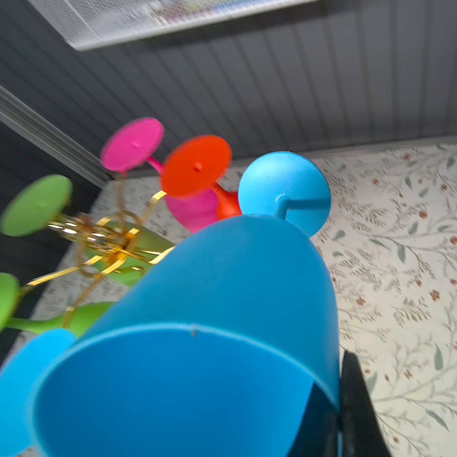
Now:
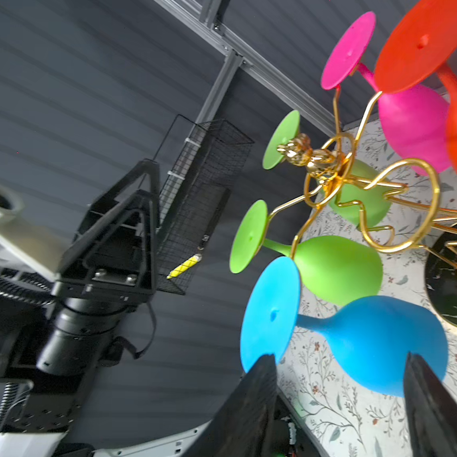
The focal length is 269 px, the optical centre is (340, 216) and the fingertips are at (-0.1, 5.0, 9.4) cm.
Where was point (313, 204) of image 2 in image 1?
[88, 274]
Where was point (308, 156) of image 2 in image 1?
[87, 232]
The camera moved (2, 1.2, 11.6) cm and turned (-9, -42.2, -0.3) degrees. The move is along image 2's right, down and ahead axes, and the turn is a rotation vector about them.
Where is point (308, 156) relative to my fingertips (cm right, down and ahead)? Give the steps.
Match in image 1: (87, 232)
Lens distortion: small, but non-square pixels can throw off triangulation
Estimated depth ≈ 21.2 cm
Right of the camera ≈ -2.5 cm
Down from the camera ≈ -4.5 cm
From the fingertips = (right, down, depth) − fingertips = (-2.5, -4.5, 21.2) − (-0.1, 5.0, 9.4) = (-2.4, -9.5, 11.8) cm
Would the fingertips close on that exact spot? no
